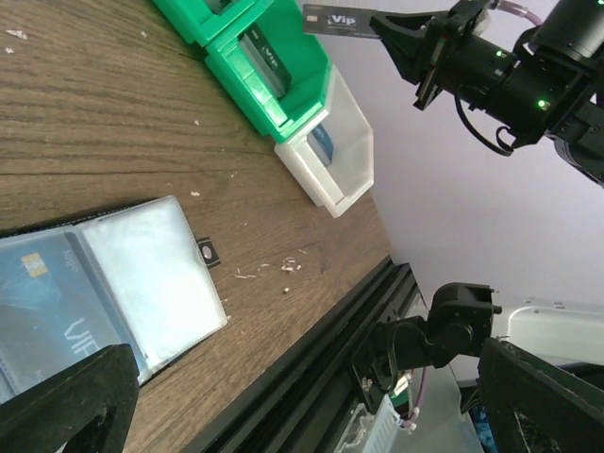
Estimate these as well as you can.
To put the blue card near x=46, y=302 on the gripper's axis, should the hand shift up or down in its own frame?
down
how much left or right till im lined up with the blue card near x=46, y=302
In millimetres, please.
123 millimetres to the left
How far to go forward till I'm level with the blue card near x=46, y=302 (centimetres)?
7.1 centimetres
